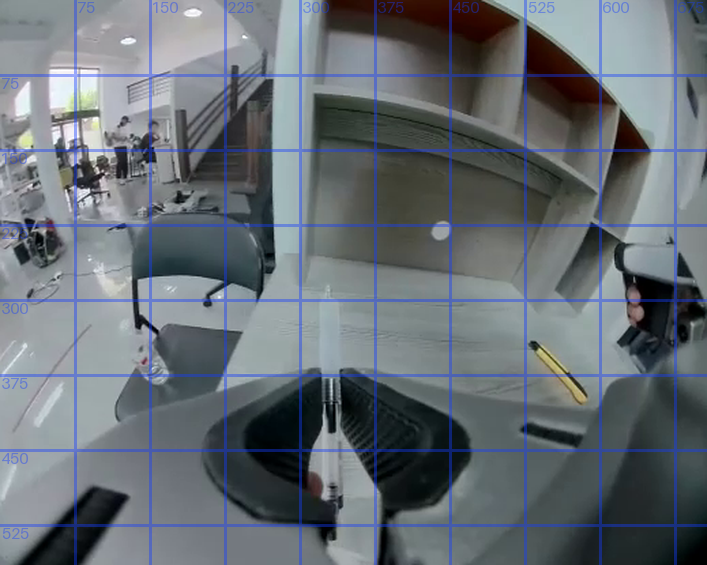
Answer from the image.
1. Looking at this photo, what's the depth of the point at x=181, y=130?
2071 mm
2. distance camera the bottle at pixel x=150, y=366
361 mm
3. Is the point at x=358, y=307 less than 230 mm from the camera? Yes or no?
No
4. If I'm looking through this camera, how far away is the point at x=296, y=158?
360 mm
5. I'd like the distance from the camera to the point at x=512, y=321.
445 mm
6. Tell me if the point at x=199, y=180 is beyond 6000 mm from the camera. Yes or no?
No
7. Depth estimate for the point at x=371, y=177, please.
402 mm
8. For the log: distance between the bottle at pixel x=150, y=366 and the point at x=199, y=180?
3660 mm
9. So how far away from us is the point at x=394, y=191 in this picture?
422 mm
